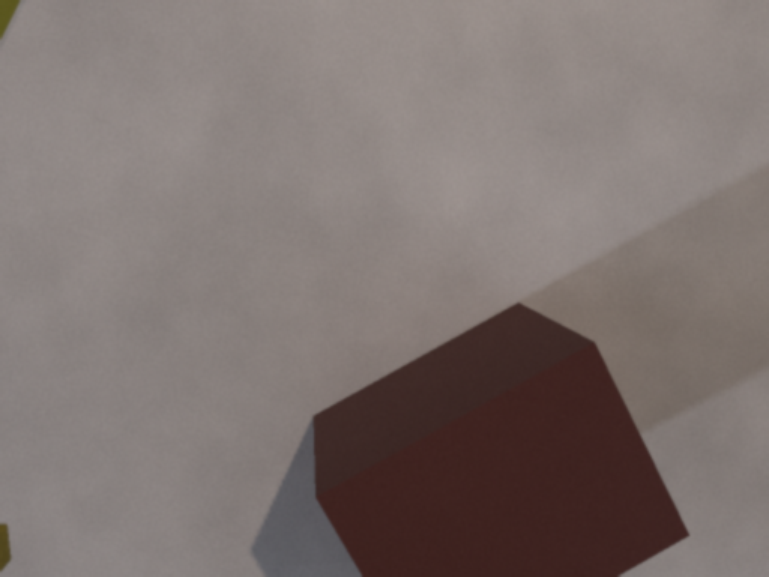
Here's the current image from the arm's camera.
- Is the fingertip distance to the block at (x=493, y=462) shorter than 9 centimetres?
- yes
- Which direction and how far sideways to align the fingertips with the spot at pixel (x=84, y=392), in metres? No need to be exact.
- left by 0.09 metres
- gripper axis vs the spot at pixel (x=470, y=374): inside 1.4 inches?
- yes
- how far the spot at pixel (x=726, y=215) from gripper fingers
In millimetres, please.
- approx. 167 millimetres
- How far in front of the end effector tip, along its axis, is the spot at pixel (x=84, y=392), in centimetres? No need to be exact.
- approx. 11 centimetres
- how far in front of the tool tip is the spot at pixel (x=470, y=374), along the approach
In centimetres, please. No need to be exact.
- approx. 8 centimetres
